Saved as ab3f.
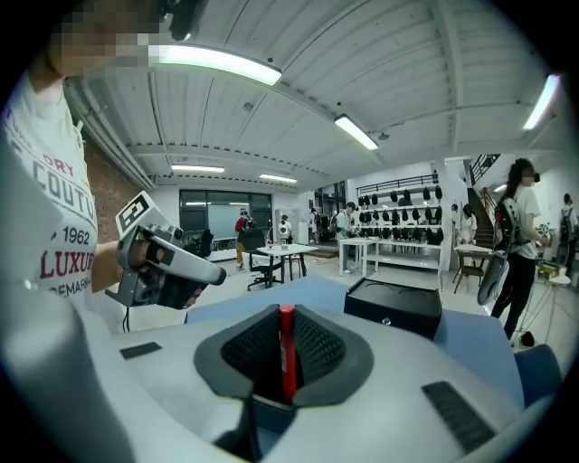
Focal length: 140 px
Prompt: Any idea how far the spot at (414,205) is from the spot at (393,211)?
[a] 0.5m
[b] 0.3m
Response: [a]

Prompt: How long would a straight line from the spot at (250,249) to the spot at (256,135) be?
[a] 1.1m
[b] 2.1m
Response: [b]

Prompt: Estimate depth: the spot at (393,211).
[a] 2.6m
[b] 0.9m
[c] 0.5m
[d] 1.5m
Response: [a]

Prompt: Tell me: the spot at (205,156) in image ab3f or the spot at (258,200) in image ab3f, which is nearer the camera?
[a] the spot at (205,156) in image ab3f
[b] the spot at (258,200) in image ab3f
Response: [a]

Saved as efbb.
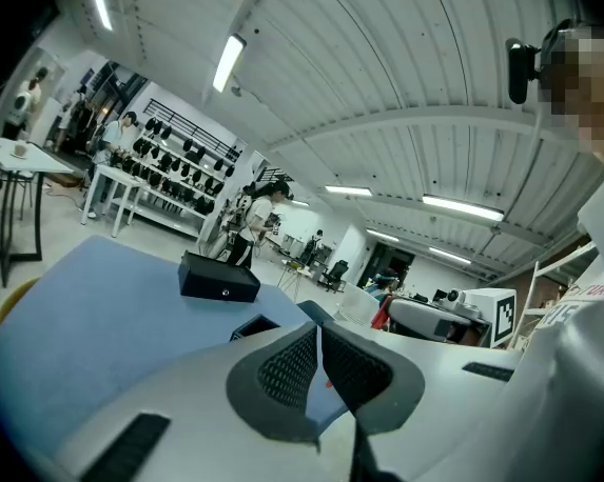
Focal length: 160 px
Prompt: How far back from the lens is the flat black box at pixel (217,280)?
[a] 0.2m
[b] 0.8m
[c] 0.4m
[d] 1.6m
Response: [c]

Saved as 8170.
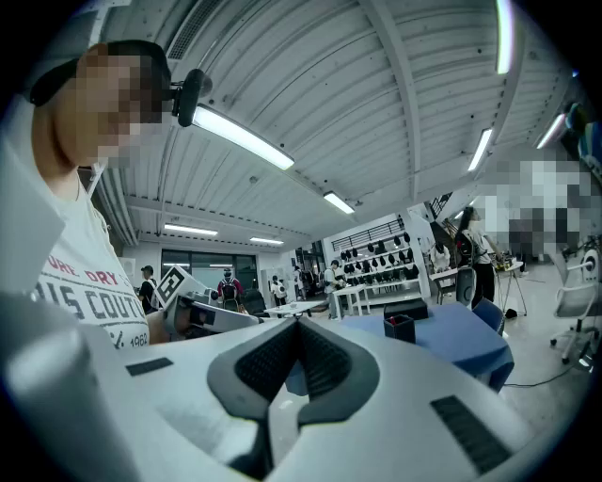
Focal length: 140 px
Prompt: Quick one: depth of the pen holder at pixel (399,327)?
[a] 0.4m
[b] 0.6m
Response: [a]

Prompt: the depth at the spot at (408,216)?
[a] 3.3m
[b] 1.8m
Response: [a]

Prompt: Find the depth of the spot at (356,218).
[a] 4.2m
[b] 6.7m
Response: [a]

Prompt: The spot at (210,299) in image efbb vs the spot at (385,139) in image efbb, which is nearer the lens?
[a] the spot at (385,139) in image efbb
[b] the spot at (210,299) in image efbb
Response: [b]

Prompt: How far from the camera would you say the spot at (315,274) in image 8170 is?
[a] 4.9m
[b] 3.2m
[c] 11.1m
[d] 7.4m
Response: [a]

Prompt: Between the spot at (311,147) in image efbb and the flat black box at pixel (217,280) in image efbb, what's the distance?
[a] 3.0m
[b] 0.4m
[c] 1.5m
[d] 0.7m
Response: [a]

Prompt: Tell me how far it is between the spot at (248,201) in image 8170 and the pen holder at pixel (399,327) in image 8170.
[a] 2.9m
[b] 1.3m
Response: [a]

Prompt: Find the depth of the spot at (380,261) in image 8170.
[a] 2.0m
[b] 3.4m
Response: [b]

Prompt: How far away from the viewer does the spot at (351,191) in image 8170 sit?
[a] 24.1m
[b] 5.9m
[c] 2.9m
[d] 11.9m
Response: [c]

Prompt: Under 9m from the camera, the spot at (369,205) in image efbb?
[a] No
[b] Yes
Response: [b]

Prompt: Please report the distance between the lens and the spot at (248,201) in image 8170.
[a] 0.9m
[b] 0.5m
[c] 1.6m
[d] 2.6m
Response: [d]

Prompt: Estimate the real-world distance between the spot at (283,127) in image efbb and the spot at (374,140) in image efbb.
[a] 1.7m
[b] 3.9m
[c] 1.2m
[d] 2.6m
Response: [a]

